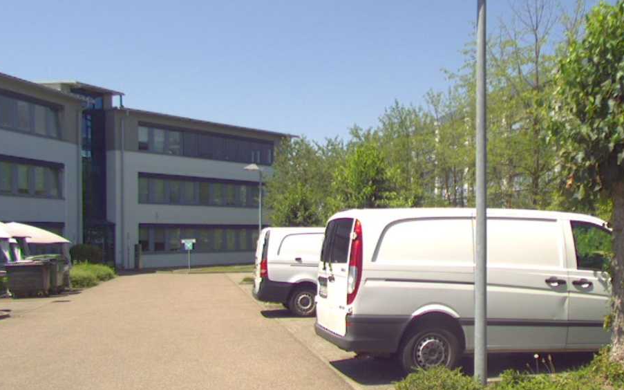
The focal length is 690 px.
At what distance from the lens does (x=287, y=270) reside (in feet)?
47.2

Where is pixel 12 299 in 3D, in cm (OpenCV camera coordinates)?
(-933, 322, 2231)

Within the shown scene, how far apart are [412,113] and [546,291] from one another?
31.6 m

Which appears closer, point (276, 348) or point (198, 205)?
point (276, 348)

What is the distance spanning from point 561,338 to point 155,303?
589 inches

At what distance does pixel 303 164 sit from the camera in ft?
141

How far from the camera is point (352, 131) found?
3633cm

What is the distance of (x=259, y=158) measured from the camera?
53.6 m

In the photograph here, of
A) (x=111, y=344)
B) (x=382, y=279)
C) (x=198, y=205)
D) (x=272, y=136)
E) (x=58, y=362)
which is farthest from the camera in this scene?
(x=272, y=136)

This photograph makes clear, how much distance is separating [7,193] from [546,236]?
33852mm

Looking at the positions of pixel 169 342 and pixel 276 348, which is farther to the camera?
pixel 169 342

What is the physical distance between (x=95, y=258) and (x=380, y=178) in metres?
25.5

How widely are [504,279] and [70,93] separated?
3920cm

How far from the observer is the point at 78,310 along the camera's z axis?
18.3 meters

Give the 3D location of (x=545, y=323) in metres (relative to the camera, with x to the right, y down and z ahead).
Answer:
(2.60, 1.39, 7.41)

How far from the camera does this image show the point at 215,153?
50320 millimetres

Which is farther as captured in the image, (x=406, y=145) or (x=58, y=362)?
(x=406, y=145)

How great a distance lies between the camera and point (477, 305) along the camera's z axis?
7.33 m

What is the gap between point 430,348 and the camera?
7.23 metres

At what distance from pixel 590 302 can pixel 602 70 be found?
8.36 ft

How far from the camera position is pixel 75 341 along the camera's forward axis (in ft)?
38.5

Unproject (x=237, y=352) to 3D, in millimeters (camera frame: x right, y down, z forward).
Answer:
(-1082, 2238, 10091)

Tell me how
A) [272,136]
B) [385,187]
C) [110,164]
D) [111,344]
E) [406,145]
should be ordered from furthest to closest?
1. [272,136]
2. [110,164]
3. [406,145]
4. [385,187]
5. [111,344]
